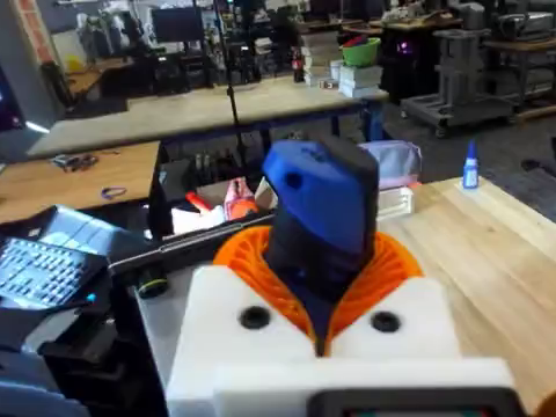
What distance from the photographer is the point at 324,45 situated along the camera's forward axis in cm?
261.7

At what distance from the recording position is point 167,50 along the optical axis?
3.868 metres

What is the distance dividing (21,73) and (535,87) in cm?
459.6

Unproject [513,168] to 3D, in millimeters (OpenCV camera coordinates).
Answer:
(1762, -299, 3036)

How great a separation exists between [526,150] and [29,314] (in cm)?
371.0

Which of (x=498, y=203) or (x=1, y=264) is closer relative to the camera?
(x=1, y=264)

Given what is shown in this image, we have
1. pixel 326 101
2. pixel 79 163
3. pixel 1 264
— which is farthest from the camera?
pixel 326 101

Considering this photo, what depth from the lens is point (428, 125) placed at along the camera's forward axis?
13.381 ft

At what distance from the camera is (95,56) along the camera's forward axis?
174.09 inches

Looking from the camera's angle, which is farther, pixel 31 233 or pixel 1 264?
pixel 31 233

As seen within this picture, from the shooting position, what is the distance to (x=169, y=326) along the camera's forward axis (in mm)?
300

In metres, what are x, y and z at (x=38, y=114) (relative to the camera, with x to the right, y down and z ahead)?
(-1.488, -0.593, 2.765)

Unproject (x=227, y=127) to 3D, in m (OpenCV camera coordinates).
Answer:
(-0.250, -0.406, 2.155)

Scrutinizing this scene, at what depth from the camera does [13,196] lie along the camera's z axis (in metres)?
1.448

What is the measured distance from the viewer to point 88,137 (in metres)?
2.074

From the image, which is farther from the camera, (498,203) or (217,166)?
(217,166)

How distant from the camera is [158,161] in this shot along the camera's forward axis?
5.450 ft

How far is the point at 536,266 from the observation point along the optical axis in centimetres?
68.2

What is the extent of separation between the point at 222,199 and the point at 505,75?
13.865 ft

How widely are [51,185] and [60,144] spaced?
23.75 inches

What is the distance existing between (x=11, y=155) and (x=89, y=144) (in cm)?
31.7

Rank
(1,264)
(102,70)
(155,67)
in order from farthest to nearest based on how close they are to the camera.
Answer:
(102,70) → (155,67) → (1,264)

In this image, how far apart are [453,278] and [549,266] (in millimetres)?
165
